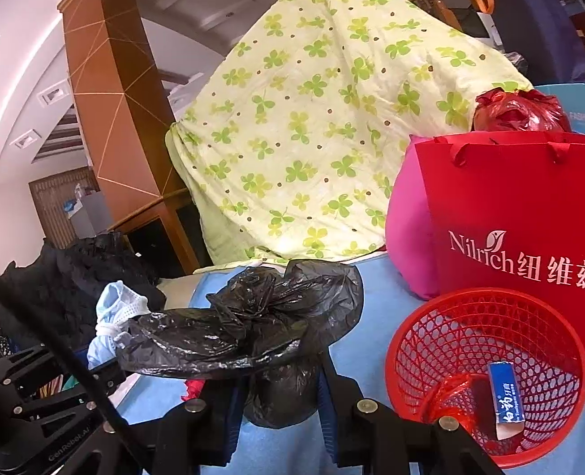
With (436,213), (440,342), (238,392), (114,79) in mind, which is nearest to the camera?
(238,392)

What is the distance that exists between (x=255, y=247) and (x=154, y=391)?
0.763 meters

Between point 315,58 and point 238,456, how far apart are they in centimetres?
129.1

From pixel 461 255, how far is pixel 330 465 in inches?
13.80

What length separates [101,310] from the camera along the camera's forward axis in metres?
0.162

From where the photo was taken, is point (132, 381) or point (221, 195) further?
point (221, 195)

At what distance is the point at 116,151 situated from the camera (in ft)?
3.537

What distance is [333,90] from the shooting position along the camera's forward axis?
39.45 inches

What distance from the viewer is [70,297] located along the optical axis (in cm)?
70.3

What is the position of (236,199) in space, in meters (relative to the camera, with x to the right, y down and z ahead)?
(-0.235, -0.164, 1.143)

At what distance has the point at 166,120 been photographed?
125.5 centimetres

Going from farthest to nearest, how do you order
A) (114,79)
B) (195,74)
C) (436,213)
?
(195,74) → (114,79) → (436,213)

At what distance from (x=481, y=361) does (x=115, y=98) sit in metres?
1.552

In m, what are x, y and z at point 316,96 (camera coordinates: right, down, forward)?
(0.105, -0.587, 1.029)

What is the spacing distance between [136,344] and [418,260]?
542mm

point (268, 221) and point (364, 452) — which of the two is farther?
point (268, 221)

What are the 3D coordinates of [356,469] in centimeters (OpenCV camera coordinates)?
(8.5, 27.6, 23.9)

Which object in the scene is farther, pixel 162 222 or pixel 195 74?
pixel 195 74

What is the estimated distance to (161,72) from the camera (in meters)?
3.008

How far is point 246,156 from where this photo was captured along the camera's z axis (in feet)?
3.787

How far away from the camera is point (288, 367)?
9.5 cm

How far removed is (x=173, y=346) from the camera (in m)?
0.089

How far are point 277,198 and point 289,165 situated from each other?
149 mm
